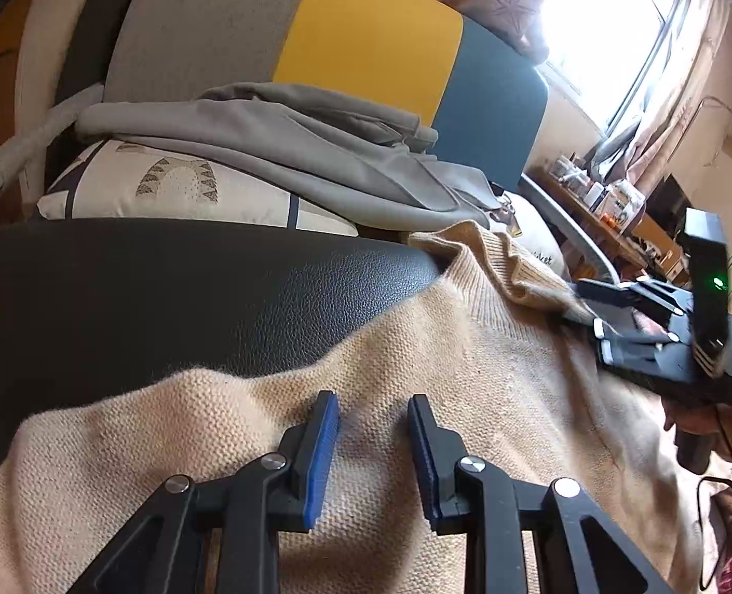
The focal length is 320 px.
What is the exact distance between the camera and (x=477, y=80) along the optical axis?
0.631 meters

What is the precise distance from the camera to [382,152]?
21.91 inches

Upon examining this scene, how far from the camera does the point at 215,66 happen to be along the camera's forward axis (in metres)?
0.440

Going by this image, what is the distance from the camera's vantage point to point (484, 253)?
0.216 m

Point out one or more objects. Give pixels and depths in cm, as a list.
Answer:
- dark leather seat [172,288]: 13.8 cm
- cream sweater [431,371]: 13.8 cm

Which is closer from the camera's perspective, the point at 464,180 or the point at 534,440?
the point at 534,440

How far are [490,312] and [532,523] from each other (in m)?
0.137

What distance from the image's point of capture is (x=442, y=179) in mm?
584

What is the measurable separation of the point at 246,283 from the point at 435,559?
0.491 ft

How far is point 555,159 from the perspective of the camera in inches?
45.56

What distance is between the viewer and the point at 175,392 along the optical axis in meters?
0.097

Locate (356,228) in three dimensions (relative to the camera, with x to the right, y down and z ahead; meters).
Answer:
(-0.014, -0.102, 0.471)

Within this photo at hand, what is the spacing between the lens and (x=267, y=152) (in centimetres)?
40.2

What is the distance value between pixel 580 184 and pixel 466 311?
1.321 m

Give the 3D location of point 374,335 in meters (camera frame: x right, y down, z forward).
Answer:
(0.004, 0.018, 0.147)

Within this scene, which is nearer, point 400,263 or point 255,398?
point 255,398

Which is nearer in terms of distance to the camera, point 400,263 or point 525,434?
point 525,434

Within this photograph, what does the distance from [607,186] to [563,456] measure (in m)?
1.515
